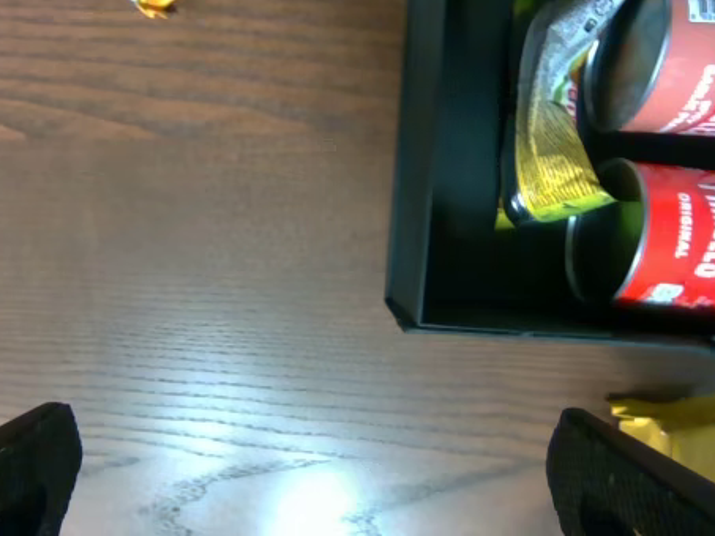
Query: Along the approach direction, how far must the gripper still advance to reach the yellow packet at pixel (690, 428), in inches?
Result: 4.6 inches
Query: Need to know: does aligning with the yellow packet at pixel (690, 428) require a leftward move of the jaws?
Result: no
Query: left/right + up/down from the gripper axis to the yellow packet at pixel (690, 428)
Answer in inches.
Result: right 7.4 inches, then down 4.5 inches
